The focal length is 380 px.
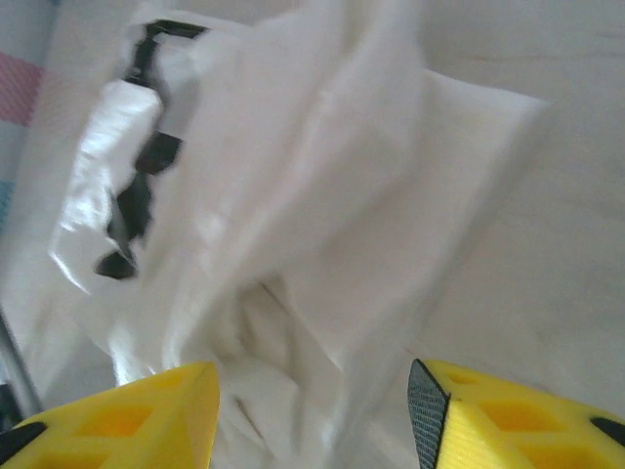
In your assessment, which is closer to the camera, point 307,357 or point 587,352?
point 587,352

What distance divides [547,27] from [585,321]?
0.337 ft

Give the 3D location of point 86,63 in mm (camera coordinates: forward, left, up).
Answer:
(404, 236, 184)

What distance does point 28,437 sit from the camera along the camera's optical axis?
0.199ft

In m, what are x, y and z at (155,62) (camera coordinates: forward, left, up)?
(0.238, 0.095, 0.109)

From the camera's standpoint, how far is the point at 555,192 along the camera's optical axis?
128 mm

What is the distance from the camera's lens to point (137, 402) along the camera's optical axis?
2.81 inches

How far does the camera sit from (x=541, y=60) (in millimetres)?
136

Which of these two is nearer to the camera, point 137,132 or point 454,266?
point 454,266

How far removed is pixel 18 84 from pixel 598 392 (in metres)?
0.692

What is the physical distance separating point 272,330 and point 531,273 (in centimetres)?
11.6

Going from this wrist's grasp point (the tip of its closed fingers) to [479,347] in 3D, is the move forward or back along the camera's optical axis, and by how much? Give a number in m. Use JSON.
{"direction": "forward", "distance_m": 0.043}

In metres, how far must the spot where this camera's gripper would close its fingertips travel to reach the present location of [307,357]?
0.092

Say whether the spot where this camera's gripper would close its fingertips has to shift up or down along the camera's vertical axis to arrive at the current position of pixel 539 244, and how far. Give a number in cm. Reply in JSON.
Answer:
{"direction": "up", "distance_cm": 3.2}

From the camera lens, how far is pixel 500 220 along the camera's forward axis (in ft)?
0.452

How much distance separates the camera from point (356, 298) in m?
0.168

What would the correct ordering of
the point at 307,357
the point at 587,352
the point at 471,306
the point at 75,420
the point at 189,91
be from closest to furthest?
the point at 75,420 < the point at 587,352 < the point at 471,306 < the point at 307,357 < the point at 189,91

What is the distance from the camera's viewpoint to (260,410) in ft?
0.604

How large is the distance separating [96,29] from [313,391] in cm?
42.7

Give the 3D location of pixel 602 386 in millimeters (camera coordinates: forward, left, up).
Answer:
(115, -89, -45)

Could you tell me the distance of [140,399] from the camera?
0.237ft

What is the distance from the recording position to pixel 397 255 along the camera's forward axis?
16.0cm

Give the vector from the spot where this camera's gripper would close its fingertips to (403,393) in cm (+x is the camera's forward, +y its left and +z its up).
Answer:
(5.9, -3.7, -2.8)

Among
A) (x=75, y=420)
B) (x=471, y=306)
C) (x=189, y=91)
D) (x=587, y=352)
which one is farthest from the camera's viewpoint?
(x=189, y=91)

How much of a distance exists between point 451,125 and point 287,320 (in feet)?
0.377

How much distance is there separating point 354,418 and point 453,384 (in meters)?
0.102
